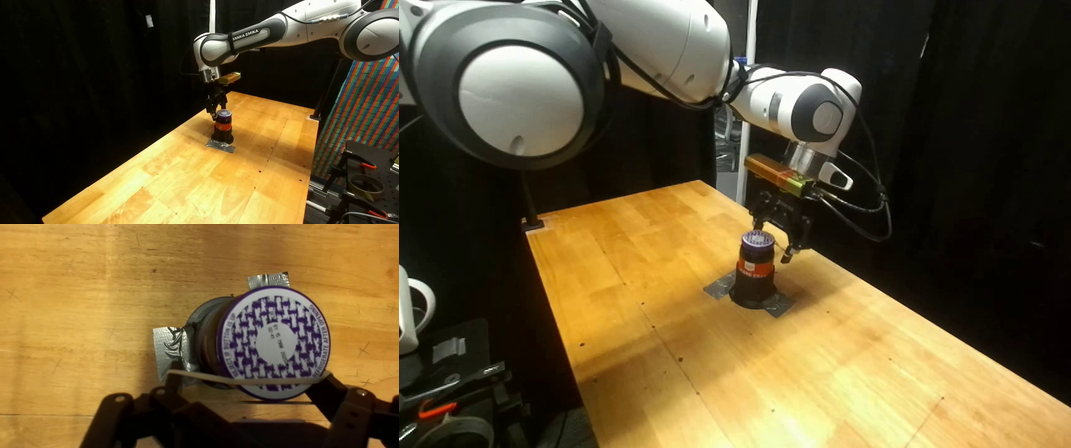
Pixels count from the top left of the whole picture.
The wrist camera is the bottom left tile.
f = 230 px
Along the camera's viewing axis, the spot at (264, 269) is 26.8 cm out.
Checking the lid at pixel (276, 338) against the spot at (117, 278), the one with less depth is the lid at pixel (276, 338).
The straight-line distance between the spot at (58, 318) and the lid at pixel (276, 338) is 22.9 cm.
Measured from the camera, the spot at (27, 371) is 24.1 cm away.
